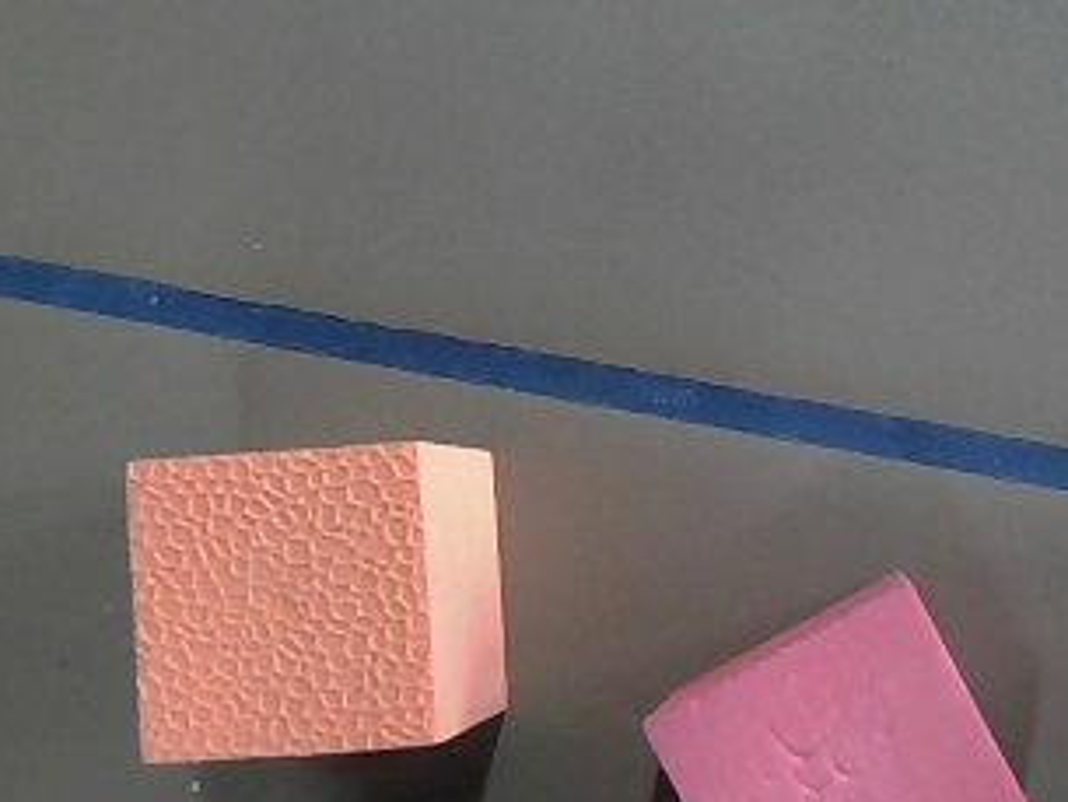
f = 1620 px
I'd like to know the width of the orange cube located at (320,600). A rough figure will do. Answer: Close to 8 centimetres.
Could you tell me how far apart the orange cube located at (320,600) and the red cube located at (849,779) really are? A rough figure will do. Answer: My estimate is 11 centimetres.
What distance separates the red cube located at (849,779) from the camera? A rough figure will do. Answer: Its depth is about 31 centimetres.
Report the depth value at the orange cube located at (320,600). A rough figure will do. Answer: 32 centimetres or so.
